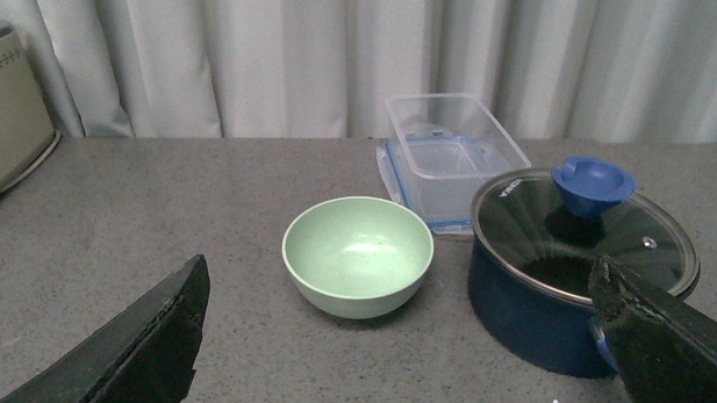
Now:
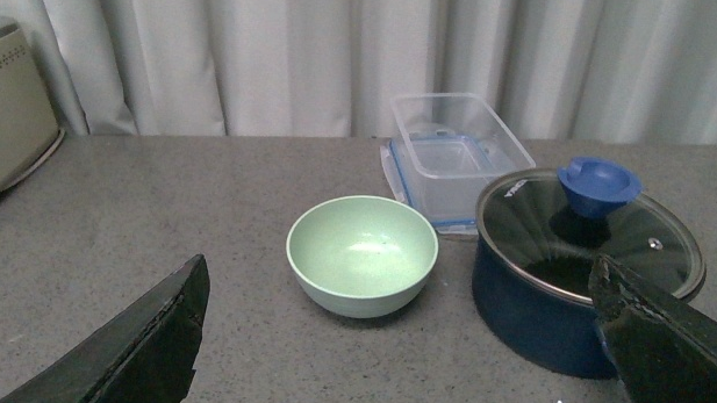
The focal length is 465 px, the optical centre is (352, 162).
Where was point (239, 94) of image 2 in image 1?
[235, 96]
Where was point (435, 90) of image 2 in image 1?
[431, 90]
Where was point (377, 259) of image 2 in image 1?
[373, 260]
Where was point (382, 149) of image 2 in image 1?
[378, 150]
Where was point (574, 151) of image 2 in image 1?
[570, 151]
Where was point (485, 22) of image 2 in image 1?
[480, 23]
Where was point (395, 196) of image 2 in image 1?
[391, 197]
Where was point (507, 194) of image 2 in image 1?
[502, 194]
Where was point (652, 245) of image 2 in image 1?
[646, 244]
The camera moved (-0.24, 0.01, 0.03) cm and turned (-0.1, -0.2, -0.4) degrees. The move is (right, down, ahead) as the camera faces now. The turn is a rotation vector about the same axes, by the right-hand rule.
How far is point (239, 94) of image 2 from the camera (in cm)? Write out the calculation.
Same point in image 1: (235, 96)
Lens distortion: small
Corrected for the turn = (235, 96) rotated by (0.1, 0.2, 0.4) degrees = (237, 94)
Parallax in x = 237 − 239 = -2 px, too small to triangulate
Estimated depth ≈ 65.9 cm
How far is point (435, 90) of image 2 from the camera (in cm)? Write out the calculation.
Same point in image 1: (431, 90)
Lens distortion: small
Corrected for the turn = (431, 90) rotated by (0.1, 0.2, 0.4) degrees = (433, 90)
Parallax in x = 433 − 435 = -2 px, too small to triangulate
Estimated depth ≈ 67.9 cm
